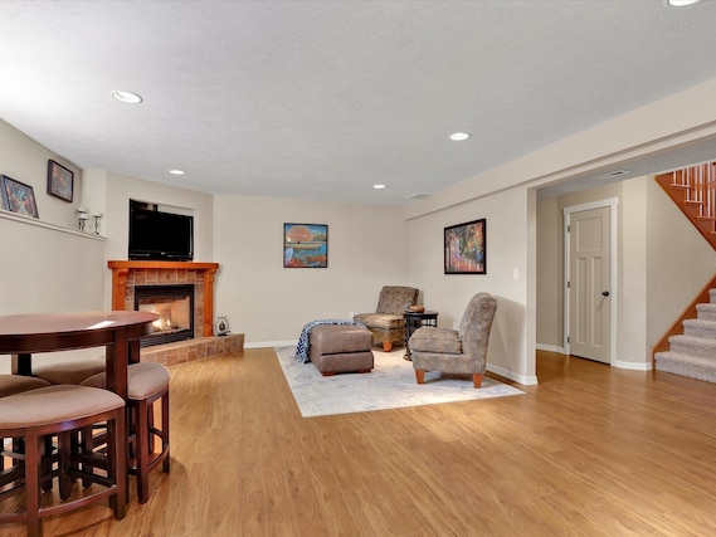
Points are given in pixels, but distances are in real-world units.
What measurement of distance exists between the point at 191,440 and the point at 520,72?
10.7 feet

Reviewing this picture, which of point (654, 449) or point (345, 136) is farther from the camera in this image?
point (345, 136)

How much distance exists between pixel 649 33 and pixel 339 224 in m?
5.16

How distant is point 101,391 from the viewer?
5.88 feet

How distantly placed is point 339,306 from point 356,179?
2513mm

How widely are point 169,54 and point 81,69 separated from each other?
66cm

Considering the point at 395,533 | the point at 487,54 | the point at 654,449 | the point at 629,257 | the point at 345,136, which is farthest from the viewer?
the point at 629,257

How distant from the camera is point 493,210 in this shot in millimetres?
4723

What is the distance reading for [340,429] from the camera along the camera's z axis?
2.93m

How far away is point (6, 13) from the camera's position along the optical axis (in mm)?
1840

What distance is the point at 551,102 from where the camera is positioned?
8.97 ft

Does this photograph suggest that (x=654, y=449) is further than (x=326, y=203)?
No

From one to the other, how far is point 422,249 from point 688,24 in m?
4.89

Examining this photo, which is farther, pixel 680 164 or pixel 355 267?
pixel 355 267

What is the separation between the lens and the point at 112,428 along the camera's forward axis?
1910 millimetres

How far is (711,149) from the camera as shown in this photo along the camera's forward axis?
3139 millimetres

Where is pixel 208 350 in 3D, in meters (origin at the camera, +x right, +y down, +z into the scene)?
(-2.12, 1.15, 5.45)

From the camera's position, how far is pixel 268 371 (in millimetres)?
4705

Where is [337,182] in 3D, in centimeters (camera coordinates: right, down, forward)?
(-28, -117, 527)

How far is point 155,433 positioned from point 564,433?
2.78 meters

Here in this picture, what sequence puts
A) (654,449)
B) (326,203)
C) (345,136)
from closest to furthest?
1. (654,449)
2. (345,136)
3. (326,203)

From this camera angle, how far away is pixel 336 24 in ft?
6.23

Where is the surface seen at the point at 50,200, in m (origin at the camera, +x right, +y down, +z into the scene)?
(-3.24, -0.72, 4.10)
